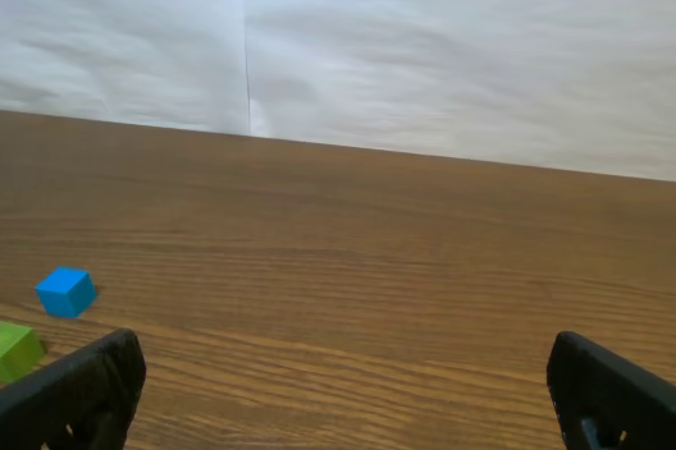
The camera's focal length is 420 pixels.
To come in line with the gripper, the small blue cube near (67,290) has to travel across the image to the right.
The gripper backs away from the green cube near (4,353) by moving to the right.
